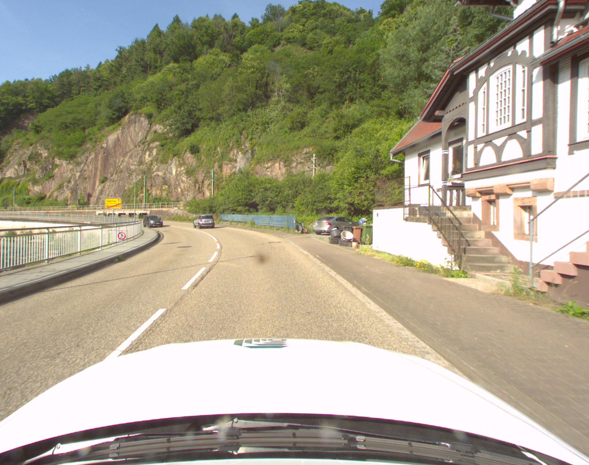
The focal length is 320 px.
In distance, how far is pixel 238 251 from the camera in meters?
14.2

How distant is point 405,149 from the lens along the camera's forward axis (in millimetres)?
16414

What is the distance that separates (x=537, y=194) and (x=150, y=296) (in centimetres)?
826

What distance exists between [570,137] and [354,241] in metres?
11.1

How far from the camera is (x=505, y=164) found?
798 cm

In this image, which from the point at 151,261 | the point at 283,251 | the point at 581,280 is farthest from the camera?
the point at 283,251

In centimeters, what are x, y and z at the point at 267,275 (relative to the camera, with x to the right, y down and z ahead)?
(-77, 108, 844)

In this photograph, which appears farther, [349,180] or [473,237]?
[349,180]

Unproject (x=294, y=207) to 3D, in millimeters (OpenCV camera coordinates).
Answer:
(-260, -2893, 37577)

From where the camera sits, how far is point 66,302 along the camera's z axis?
595 centimetres

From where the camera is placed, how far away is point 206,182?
64.7 m

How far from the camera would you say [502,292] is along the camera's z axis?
6.22 meters

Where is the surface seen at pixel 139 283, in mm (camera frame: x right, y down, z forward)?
(-3851, 1248, 7683)

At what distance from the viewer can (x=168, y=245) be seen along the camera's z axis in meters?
19.1

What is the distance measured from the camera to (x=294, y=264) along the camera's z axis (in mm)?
10438

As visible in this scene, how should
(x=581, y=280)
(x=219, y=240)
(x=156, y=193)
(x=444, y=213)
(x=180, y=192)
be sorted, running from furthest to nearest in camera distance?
(x=156, y=193)
(x=180, y=192)
(x=219, y=240)
(x=444, y=213)
(x=581, y=280)

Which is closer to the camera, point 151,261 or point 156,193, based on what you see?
point 151,261

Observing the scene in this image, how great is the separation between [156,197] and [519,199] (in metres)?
74.6

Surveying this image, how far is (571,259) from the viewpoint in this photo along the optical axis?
552 centimetres

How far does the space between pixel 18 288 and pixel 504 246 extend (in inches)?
446

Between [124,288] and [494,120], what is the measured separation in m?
9.72

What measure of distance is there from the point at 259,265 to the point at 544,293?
261 inches

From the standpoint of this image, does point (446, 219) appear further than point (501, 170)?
Yes
